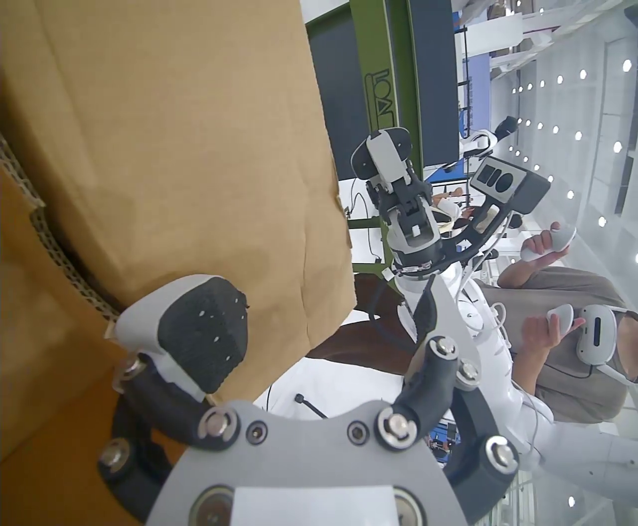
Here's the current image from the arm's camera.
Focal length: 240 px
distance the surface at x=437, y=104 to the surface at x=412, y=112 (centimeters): 33
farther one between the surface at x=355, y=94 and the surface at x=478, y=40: surface at x=478, y=40
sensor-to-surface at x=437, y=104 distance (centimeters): 89
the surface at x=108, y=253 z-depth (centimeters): 8
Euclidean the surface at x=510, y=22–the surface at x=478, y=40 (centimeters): 57
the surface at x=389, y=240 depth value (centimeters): 27
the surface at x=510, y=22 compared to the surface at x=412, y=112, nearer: surface at x=412, y=112
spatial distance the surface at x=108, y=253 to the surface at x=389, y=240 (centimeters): 24
